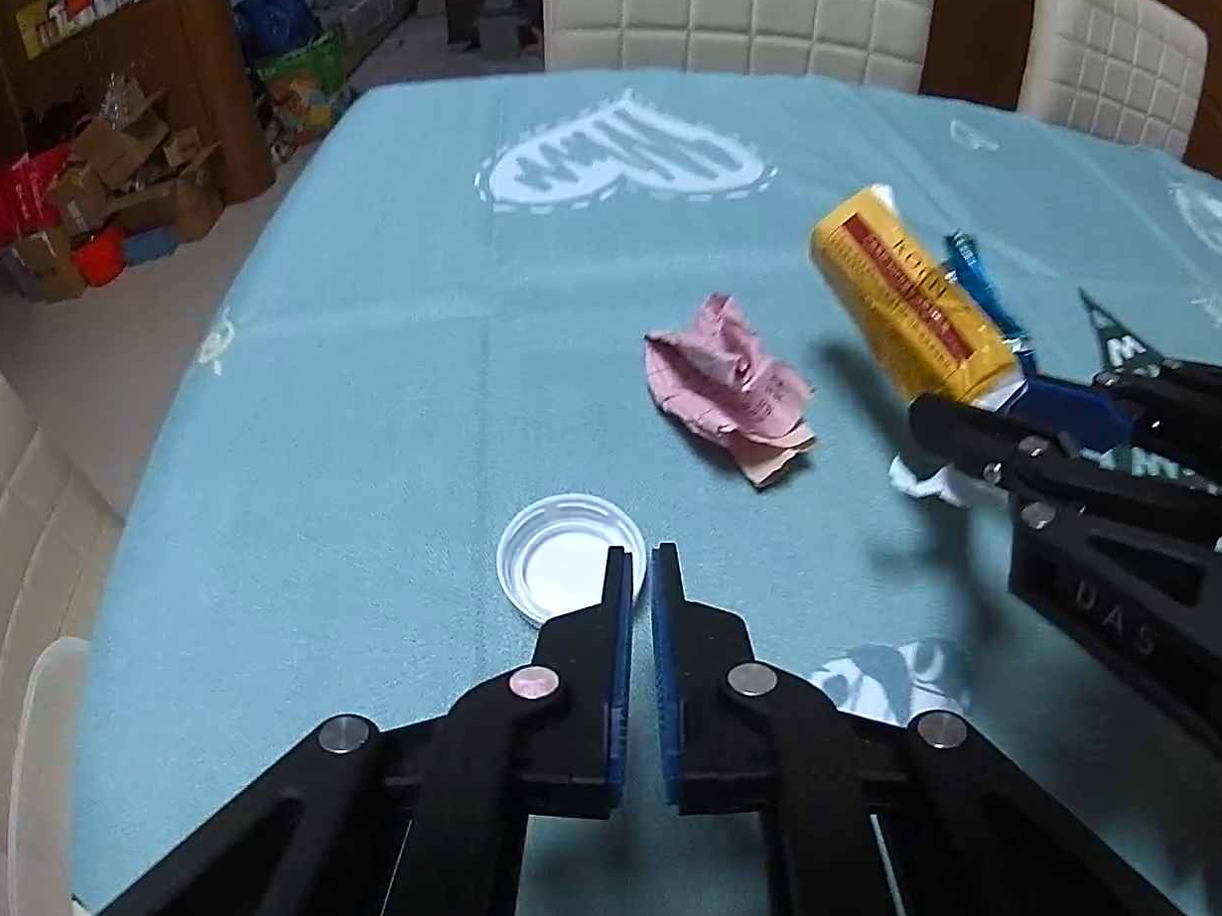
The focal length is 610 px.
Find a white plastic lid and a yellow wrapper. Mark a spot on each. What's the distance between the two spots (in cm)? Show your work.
White plastic lid: at (553, 547), depth ≈ 16.7 cm
Yellow wrapper: at (923, 327), depth ≈ 15.7 cm
Offset in the image plane ≈ 12.1 cm
Depth offset = 16.7 - 15.7 = 1.0 cm
Distance = √(offset in the image plane² + depth offset²) = √(12.1² + 1.0²) = 12.1 cm
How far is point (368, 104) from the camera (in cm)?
39.4
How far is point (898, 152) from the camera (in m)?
0.36
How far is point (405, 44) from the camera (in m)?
2.80
